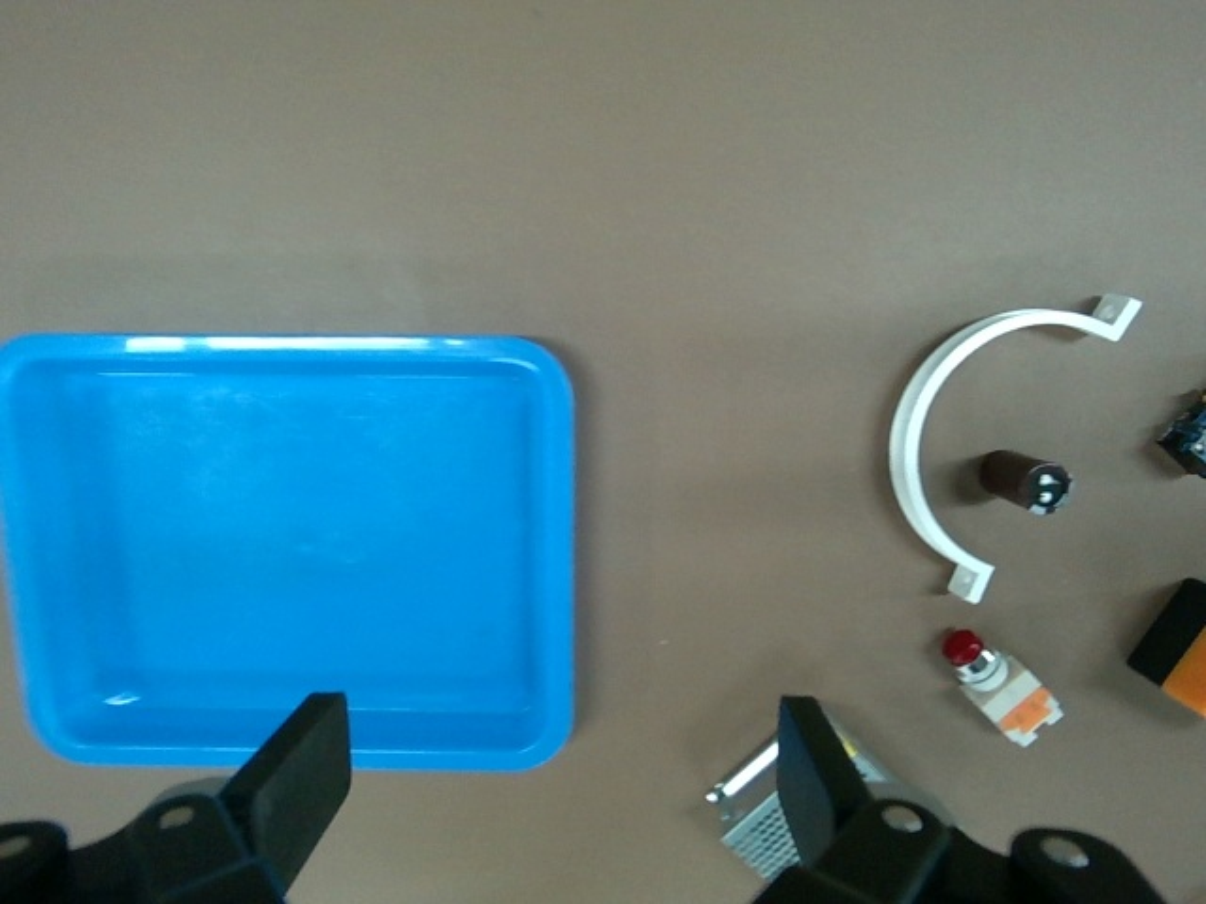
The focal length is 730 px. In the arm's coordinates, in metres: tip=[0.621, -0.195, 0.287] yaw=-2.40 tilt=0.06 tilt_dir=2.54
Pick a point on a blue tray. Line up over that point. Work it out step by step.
Blue tray: at (253, 522)
Spot straight below the gripper: (586, 494)
Offset right in the picture ≈ -0.207 m
Offset up in the picture ≈ -0.014 m
Picture right, in the arm's axes = (cos(yaw), sin(yaw)) = (cos(-2.40), sin(-2.40)) = (-0.737, -0.675)
Picture up, in the arm's axes = (-sin(yaw), cos(yaw)) = (0.675, -0.737)
Move = offset right · picture right + offset up · picture up = -0.207 · (-0.737, -0.675) + (-0.014) · (0.675, -0.737) = (0.143, 0.150) m
Target = tip + move = (0.621, -0.195) + (0.143, 0.150) = (0.764, -0.045) m
Distance to move = √(0.143² + 0.150²) = 0.207 m
Already lined up (within 0.02 m)? 0.207 ≥ 0.02, so no
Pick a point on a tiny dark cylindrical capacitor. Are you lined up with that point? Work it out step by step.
Tiny dark cylindrical capacitor: at (1037, 484)
Spot straight below the gripper: (586, 494)
Offset right in the picture ≈ 0.251 m
Offset up in the picture ≈ 0.009 m
Picture right, in the arm's axes = (cos(yaw), sin(yaw)) = (cos(-2.40), sin(-2.40)) = (-0.737, -0.675)
Picture up, in the arm's axes = (-sin(yaw), cos(yaw)) = (0.675, -0.737)
Move = offset right · picture right + offset up · picture up = 0.251 · (-0.737, -0.675) + 0.009 · (0.675, -0.737) = (-0.179, -0.176) m
Target = tip + move = (0.621, -0.195) + (-0.179, -0.176) = (0.442, -0.371) m
Distance to move = √((-0.179)² + (-0.176)²) = 0.251 m
Lined up (within 0.02 m)? 0.251 ≥ 0.02, so no
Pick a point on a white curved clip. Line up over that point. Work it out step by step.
White curved clip: at (1116, 311)
Spot straight below the gripper: (586, 494)
Offset right in the picture ≈ 0.305 m
Offset up in the picture ≈ 0.104 m
Picture right, in the arm's axes = (cos(yaw), sin(yaw)) = (cos(-2.40), sin(-2.40)) = (-0.737, -0.675)
Picture up, in the arm's axes = (-sin(yaw), cos(yaw)) = (0.675, -0.737)
Move = offset right · picture right + offset up · picture up = 0.305 · (-0.737, -0.675) + 0.104 · (0.675, -0.737) = (-0.155, -0.283) m
Target = tip + move = (0.621, -0.195) + (-0.155, -0.283) = (0.466, -0.478) m
Distance to move = √((-0.155)² + (-0.283)²) = 0.323 m
Already lined up (within 0.02 m)? 0.323 ≥ 0.02, so no
